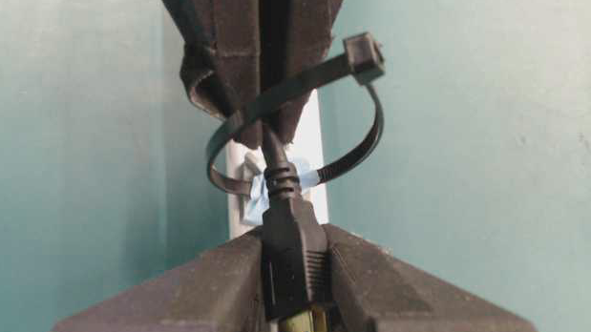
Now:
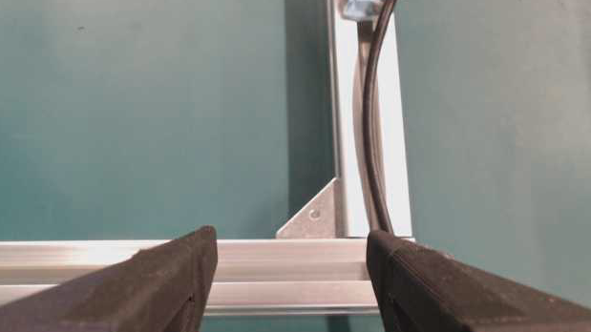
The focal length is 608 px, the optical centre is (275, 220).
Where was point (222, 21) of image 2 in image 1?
[66, 206]
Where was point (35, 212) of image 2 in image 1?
out of view
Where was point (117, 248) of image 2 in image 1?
out of view
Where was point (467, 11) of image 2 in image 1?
[444, 165]
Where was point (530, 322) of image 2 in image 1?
on the gripper
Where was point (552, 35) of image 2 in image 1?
[572, 197]
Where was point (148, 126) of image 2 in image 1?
out of view
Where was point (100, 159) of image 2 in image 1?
out of view
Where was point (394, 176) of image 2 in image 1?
out of view
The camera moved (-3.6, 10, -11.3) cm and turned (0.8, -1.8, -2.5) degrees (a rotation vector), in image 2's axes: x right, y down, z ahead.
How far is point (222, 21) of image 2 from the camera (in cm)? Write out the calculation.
Match in image 1: (66, 206)
Lens distortion: small
Corrected for the turn = (66, 206) rotated by (-0.8, 1.8, 2.5) degrees = (88, 206)
Parallax in y = 206 - 21 = 185 px
Pixels from centre = 206 - 220 = -14 px
Depth = (focal length * move down - pixels from centre * move ahead) / parallax = (608 * 10 - (-14) * (-11.3)) / 185 = (6080 - 158.2) / 185 = 5921.8 / 185 = 32.0 cm
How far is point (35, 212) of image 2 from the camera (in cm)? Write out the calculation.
Match in image 1: out of view, so can't triangulate
Estimated depth ~ 28.4 cm
